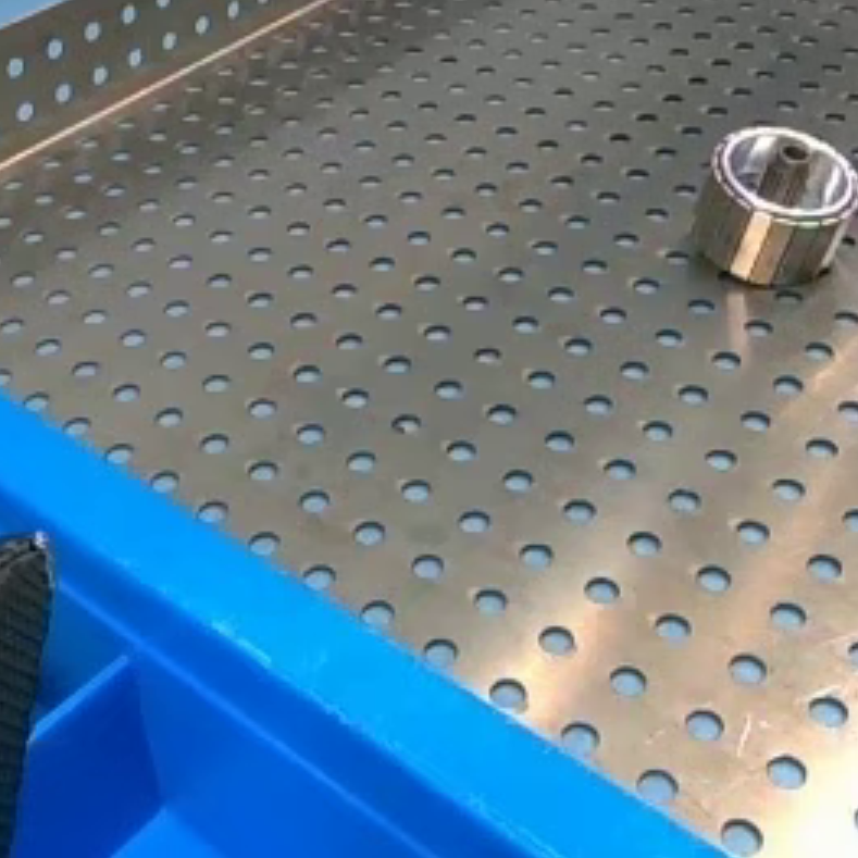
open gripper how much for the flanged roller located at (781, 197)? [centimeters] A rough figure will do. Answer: 3 cm wide.
